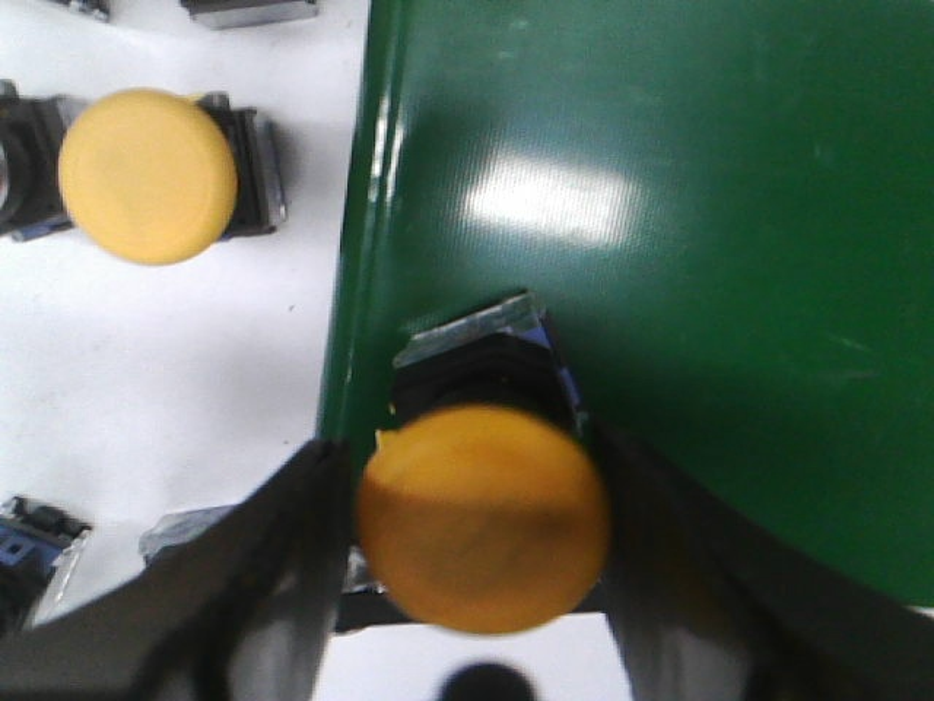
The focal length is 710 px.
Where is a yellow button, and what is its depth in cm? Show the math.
Pixel: (148, 168)
Edge pixels: (91, 234), (209, 117)
Size in pixels = √((209 − 91)² + (234 − 117)²) = 166 px
True size ≈ 3.7 cm
Depth = focal length × true size ÷ size in pixels = 710 × 3.7 ÷ 166 = 15.8 cm
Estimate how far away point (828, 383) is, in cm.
18.5
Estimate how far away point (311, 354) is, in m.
0.246
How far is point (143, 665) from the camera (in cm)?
6.1
